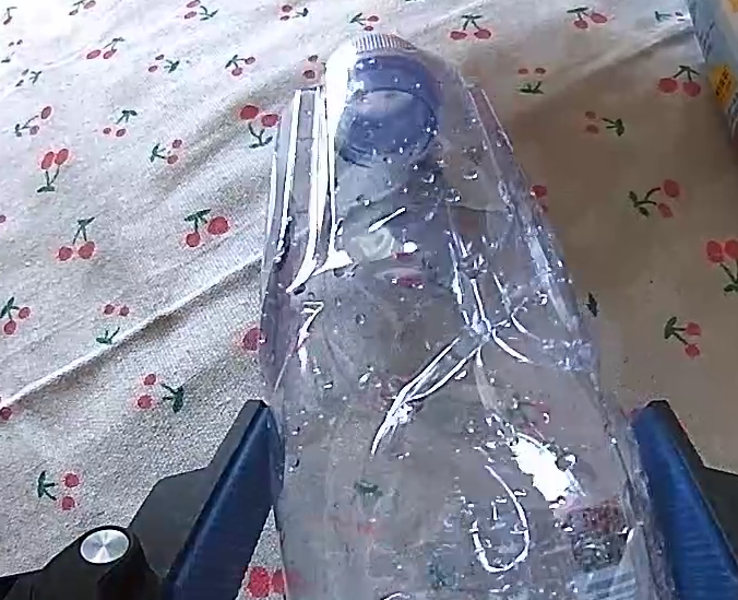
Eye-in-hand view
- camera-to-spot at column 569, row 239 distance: 196 millimeters
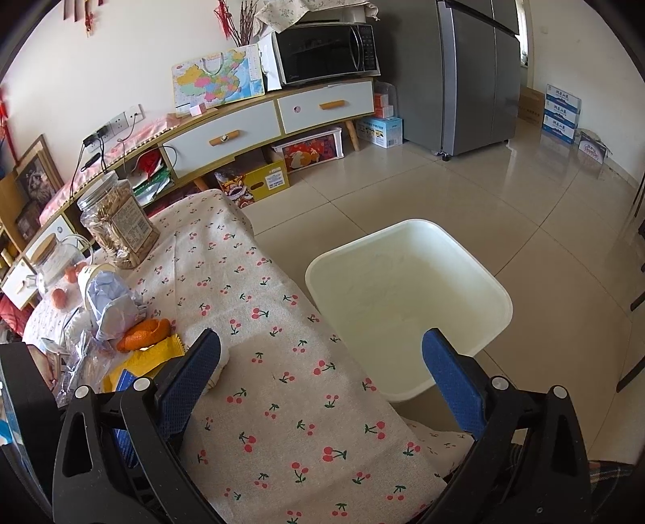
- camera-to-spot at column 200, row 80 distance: 788 millimeters
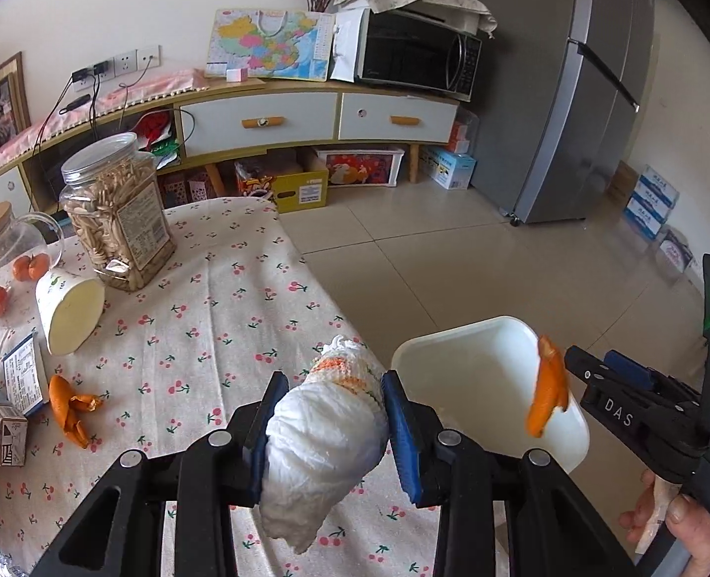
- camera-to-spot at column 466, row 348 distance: 385 millimeters
